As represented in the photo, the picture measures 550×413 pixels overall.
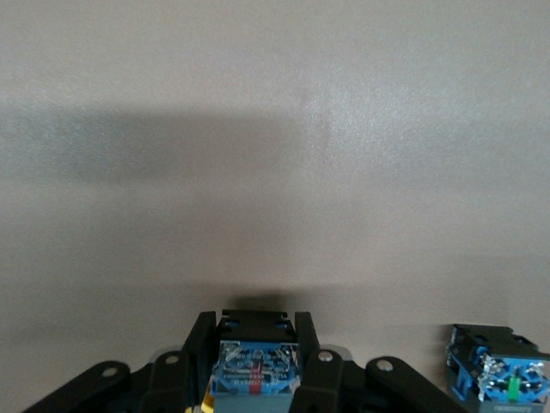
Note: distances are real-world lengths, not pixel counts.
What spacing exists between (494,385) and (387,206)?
97 millimetres

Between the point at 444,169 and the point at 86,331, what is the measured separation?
7.65 inches

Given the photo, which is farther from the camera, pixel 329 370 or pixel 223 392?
pixel 223 392

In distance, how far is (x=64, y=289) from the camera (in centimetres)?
16.1

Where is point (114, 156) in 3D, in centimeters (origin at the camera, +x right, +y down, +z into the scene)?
(-7.3, -2.3, 14.9)

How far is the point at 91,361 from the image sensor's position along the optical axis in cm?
17.0

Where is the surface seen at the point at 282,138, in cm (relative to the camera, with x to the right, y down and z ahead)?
(0.2, -3.2, 15.1)

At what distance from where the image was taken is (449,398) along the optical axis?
0.304ft

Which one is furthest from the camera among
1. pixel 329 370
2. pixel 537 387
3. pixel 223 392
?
pixel 537 387

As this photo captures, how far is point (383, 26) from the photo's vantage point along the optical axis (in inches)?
5.64

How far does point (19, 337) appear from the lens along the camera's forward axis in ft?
0.542

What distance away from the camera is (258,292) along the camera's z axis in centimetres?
16.7

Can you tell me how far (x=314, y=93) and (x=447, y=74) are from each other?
2.41 inches

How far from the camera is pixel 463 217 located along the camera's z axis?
16.4cm

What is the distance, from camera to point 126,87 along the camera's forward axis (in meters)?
0.143

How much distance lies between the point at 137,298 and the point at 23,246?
2.29 inches

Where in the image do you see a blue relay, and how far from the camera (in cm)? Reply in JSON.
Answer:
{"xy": [257, 369], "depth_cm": 13.7}

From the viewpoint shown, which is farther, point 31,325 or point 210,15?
point 31,325
